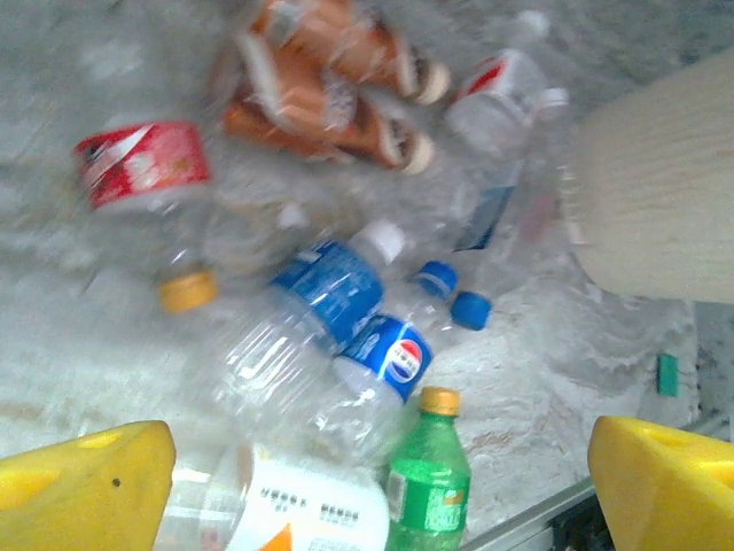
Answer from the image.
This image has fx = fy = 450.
Input: From the camera's view, does putting your hand on the right side of the red label at (129, 161) and pushing move the red label at (129, 161) toward the green-printed label at (429, 507)?
Output: no
Input: For an arm entering from the left edge of the camera's view, which of the green-printed label at (429, 507) or the red label at (129, 161) is first in line?
Output: the red label
Input: If pixel rows were numbered from the bottom of the photo upward, which of the green-printed label at (429, 507) or the orange-brown bottle at (306, 100) would sit on a higher-numbered row?
Output: the orange-brown bottle
